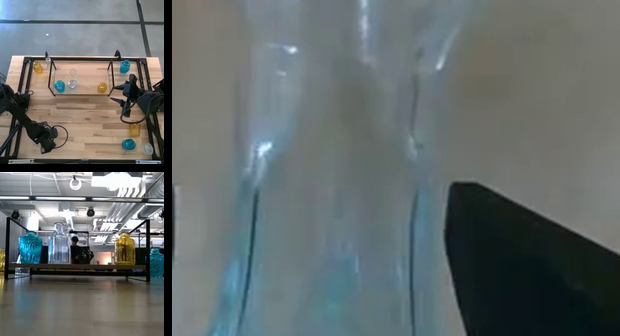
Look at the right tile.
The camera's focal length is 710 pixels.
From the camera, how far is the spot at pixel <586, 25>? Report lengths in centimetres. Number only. 12.0
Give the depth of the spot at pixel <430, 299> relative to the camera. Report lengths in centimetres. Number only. 13.6
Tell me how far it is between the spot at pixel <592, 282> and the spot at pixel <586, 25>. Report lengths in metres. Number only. 0.055
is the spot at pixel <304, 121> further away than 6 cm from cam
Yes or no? yes
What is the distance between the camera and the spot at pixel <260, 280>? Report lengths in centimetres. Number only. 12.5
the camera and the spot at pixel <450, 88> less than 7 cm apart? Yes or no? no
